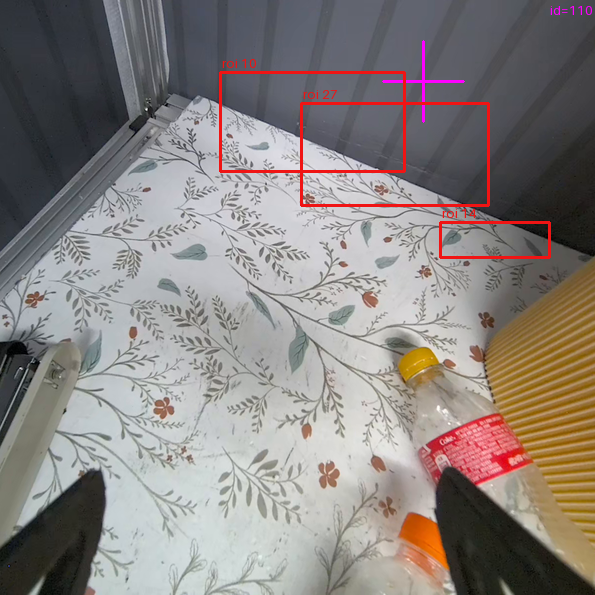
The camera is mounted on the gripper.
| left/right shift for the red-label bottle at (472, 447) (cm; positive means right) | 13 |
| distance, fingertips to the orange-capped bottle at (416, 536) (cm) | 15 |
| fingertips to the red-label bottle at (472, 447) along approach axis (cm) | 9 |
